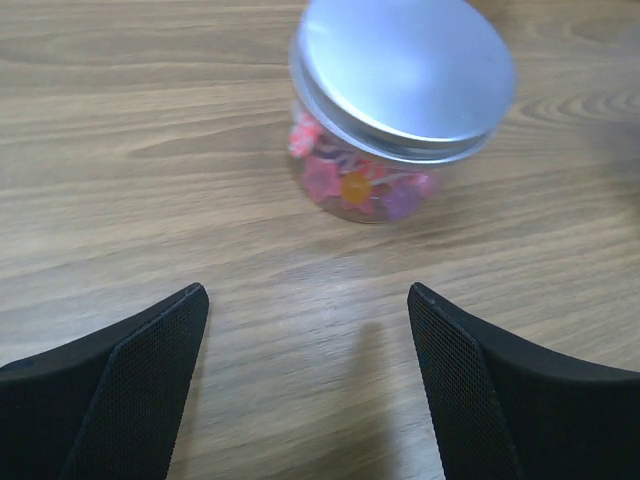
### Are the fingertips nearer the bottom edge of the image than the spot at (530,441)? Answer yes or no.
no

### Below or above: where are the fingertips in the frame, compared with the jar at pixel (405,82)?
below

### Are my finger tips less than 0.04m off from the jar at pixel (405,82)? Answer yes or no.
no

